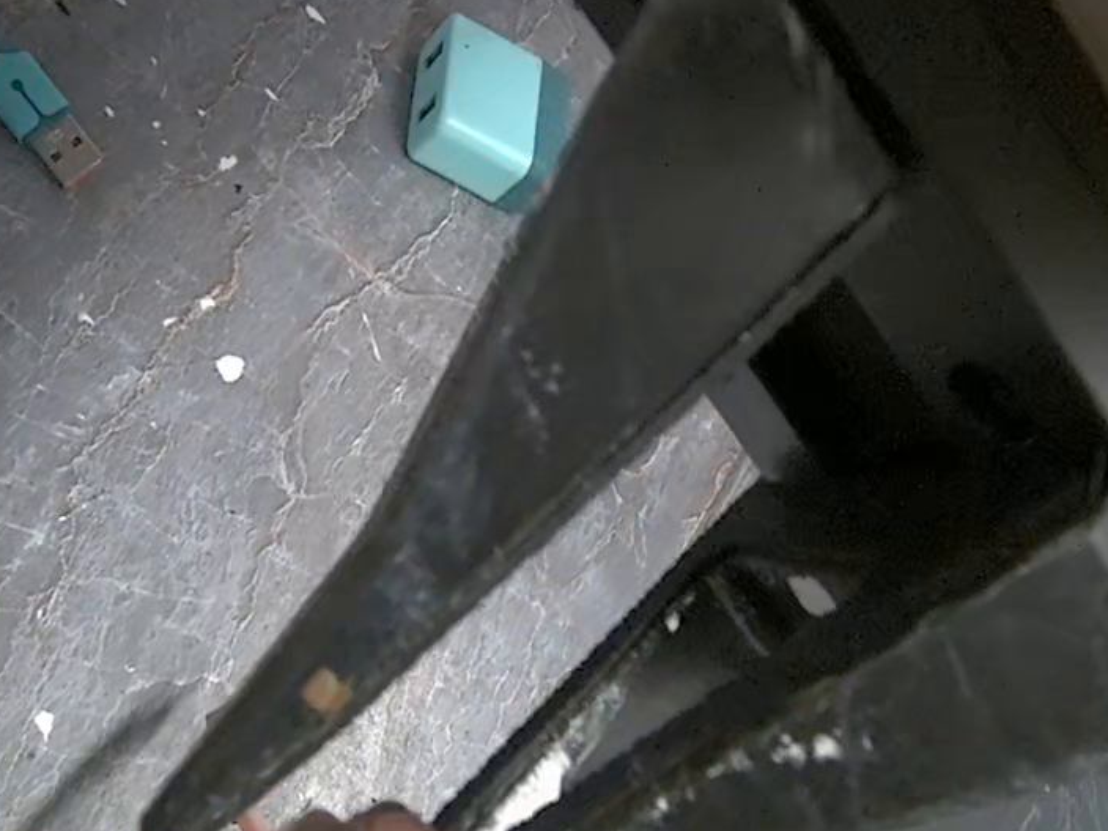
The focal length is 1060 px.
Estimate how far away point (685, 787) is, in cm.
10.2
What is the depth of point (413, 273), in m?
0.329
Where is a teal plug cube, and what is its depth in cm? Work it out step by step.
Pixel: (494, 99)
Edge pixels: (449, 180), (521, 46)
Apparent size = sqrt((521 - 449)**2 + (180 - 46)**2) = 152 px
Real size ~ 4.6 cm
Depth = focal length * real size / apparent size = 1060 * 4.6 / 152 = 32.1 cm
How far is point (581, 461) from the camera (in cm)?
9.6
